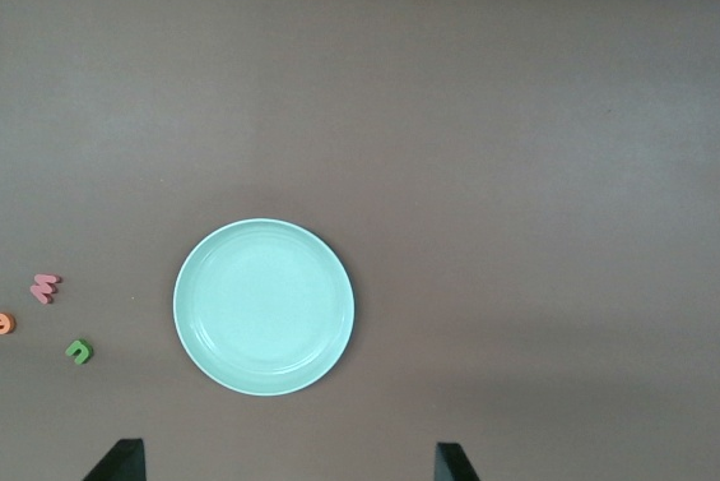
28 cm wide hole, the blue plate pass or not -> yes
